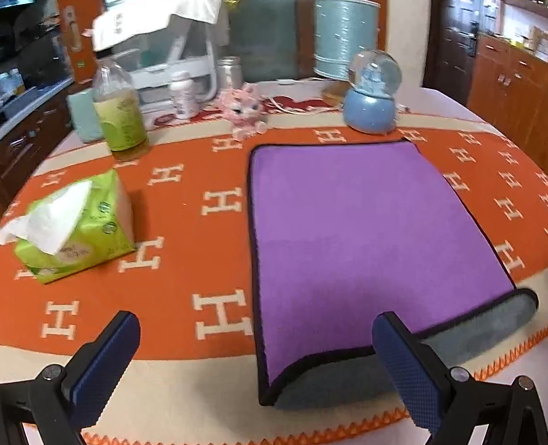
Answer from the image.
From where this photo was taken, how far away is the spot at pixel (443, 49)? around 229.8 centimeters
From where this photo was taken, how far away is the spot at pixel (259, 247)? around 27.2 centimeters
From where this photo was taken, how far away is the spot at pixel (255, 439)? around 15.0 centimeters
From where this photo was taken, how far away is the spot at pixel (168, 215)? around 31.6 centimeters
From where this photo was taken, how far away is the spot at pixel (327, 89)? around 59.9 centimeters
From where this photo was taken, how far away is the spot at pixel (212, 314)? around 22.4 centimeters
